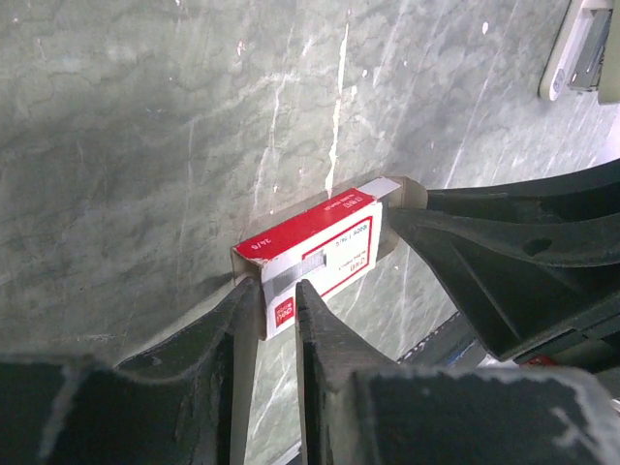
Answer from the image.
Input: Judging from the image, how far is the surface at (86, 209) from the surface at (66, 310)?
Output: Approx. 3.0cm
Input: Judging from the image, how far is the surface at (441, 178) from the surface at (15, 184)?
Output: Approx. 22.1cm
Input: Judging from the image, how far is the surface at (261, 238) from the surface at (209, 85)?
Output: Approx. 5.8cm
